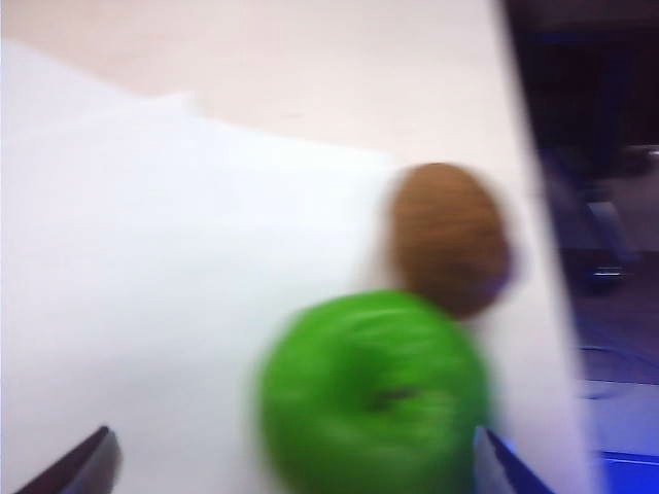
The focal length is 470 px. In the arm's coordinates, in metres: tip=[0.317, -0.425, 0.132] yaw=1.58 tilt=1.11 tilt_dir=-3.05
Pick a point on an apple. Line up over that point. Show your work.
Apple: at (374, 385)
Where the gripper would land: (319, 462)
Gap right in the image ≈ 0.014 m
Gap up in the image ≈ 0.021 m
Image right, in the arm's axes = (cos(yaw), sin(yaw)) = (cos(1.58), sin(1.58)) = (-0.009, 1.000)
Image up, in the arm's axes = (-sin(yaw), cos(yaw)) = (-1.000, -0.009)
Move = gap right × image right + gap up × image up = 0.014 × (-0.009, 1.000) + 0.021 × (-1.000, -0.009) = (-0.021, 0.014) m
Target = tip + move = (0.317, -0.425) + (-0.021, 0.014) = (0.296, -0.411) m
Length of the move = √((-0.021)² + 0.014²) = 0.025 m
Lined up before moving (within 0.02 m)? 0.025 ≥ 0.02, so no
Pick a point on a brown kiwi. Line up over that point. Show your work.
Brown kiwi: at (449, 246)
Where the gripper would land: (319, 462)
Gap right in the image ≈ 0.042 m
Gap up in the image ≈ 0.073 m
Image right, in the arm's axes = (cos(yaw), sin(yaw)) = (cos(1.58), sin(1.58)) = (-0.009, 1.000)
Image up, in the arm's axes = (-sin(yaw), cos(yaw)) = (-1.000, -0.009)
Move = gap right × image right + gap up × image up = 0.042 × (-0.009, 1.000) + 0.073 × (-1.000, -0.009) = (-0.073, 0.041) m
Target = tip + move = (0.317, -0.425) + (-0.073, 0.041) = (0.244, -0.384) m
Length of the move = √((-0.073)² + 0.041²) = 0.084 m
Lined up before moving (within 0.02 m)? 0.084 ≥ 0.02, so no
